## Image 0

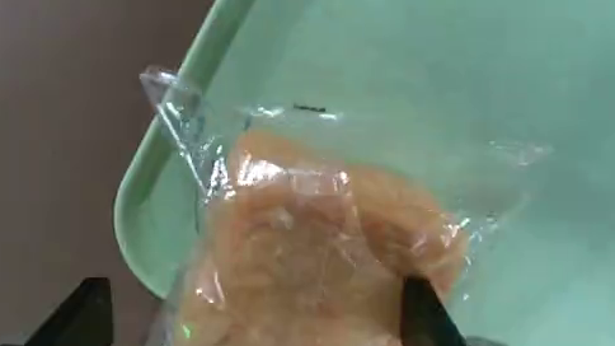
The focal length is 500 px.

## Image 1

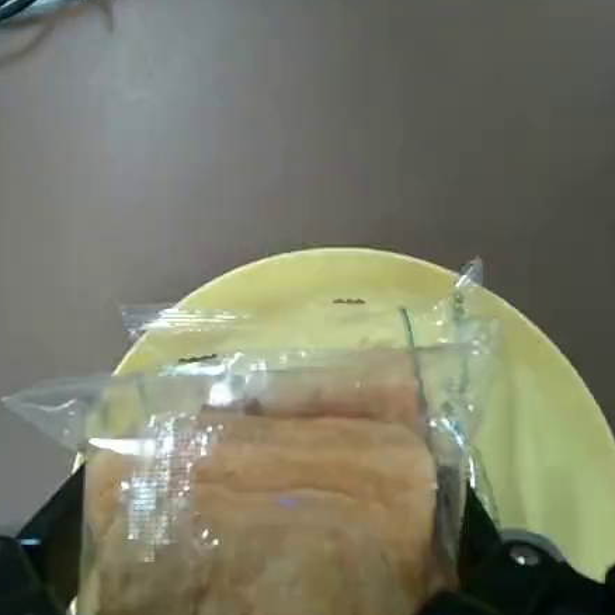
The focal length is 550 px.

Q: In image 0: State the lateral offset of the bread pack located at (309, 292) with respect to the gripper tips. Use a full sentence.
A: The arm's lateral step to align the jaws with the bread pack located at (309, 292) is 1.5cm right.
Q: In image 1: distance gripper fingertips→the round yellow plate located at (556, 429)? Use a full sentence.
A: The round yellow plate located at (556, 429) sits 9.6cm from the gripper's fingertips.
